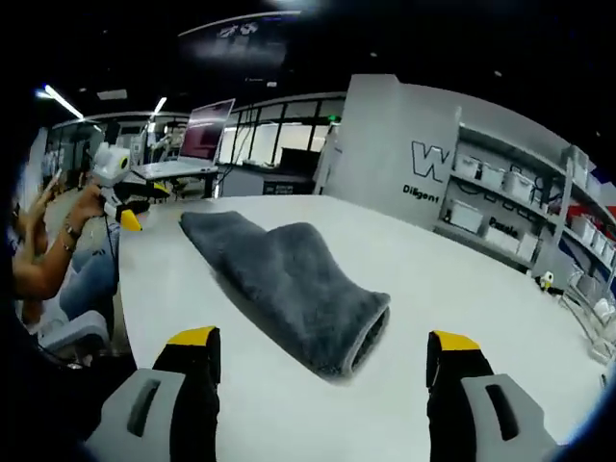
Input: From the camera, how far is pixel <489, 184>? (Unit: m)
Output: 1.519 meters
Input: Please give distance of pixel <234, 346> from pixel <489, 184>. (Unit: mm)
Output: 2416 millimeters
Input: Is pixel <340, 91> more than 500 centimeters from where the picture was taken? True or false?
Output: false
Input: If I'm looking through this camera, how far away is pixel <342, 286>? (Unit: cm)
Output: 31.2 centimeters
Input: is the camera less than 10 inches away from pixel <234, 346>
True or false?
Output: true
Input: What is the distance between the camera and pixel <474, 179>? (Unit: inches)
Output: 61.7 inches
